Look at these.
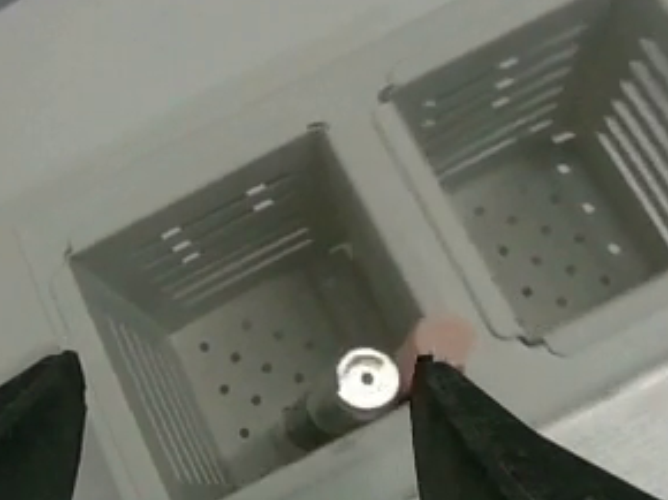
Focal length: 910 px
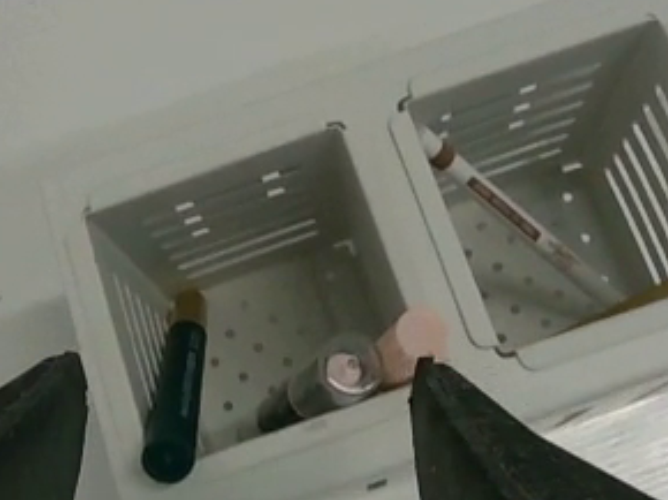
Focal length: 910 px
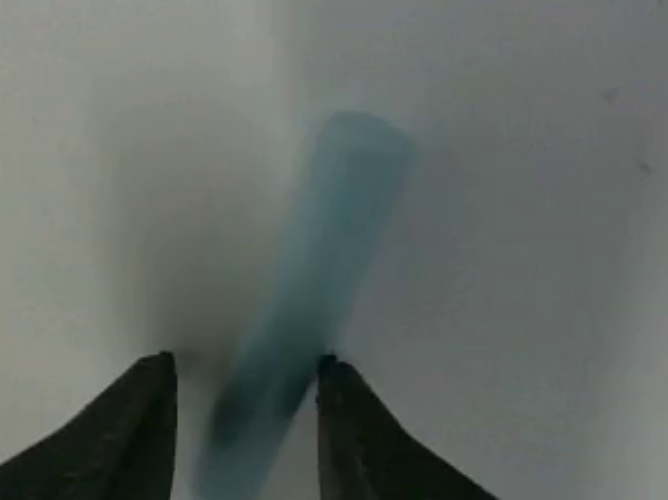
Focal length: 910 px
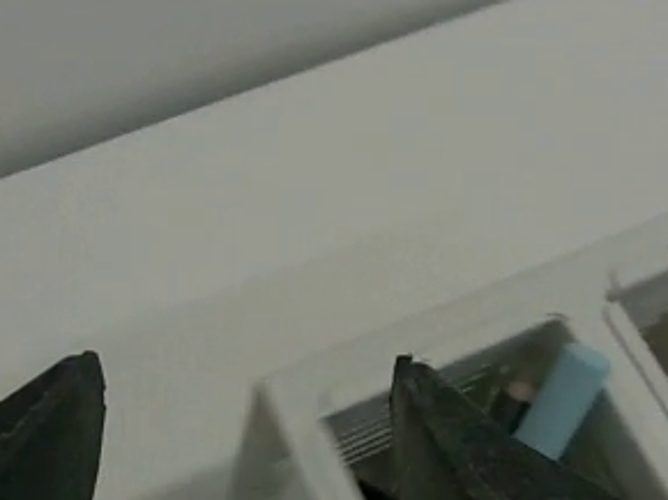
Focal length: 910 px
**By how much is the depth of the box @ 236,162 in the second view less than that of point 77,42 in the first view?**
15.0 cm

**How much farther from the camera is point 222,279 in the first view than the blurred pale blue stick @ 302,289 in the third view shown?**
16.4 cm

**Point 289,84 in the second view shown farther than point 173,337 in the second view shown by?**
11.2 cm

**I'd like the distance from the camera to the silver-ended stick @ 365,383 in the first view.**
20.7 cm

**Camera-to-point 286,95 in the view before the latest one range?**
12.8 cm

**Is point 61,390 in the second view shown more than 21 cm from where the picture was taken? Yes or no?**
no

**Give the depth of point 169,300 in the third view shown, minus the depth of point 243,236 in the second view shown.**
-16.1 cm

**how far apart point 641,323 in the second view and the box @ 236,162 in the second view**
11.4 cm

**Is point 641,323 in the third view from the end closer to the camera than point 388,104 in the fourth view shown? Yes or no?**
yes

